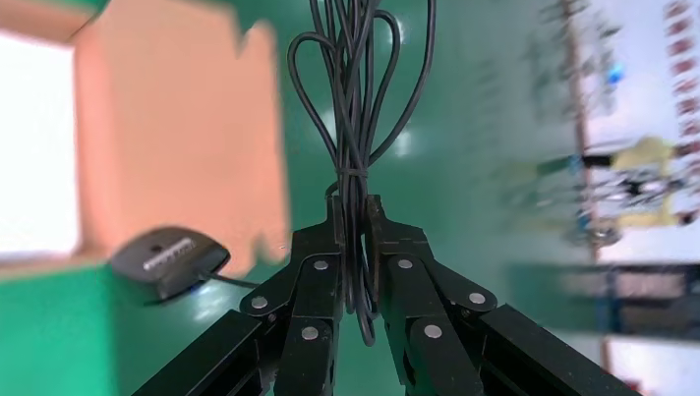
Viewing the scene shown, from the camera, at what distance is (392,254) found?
120 millimetres

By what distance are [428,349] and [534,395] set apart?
2.4 cm

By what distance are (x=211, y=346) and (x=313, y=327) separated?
2.1 centimetres

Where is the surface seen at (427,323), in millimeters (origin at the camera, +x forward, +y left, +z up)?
(91, -16, -27)

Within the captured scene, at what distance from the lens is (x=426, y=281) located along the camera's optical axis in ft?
0.35

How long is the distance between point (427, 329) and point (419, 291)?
0.047 ft

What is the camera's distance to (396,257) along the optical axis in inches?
4.64

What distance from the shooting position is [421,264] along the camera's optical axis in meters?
0.12

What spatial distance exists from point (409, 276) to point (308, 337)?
0.03 metres

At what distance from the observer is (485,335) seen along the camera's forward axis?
9.5 centimetres

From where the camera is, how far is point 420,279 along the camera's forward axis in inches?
4.24

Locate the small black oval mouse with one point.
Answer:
[169,256]

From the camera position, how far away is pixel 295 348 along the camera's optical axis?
0.273ft

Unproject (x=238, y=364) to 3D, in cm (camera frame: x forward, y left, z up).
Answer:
(8.6, 2.3, -3.4)

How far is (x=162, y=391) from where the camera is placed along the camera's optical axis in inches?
2.88
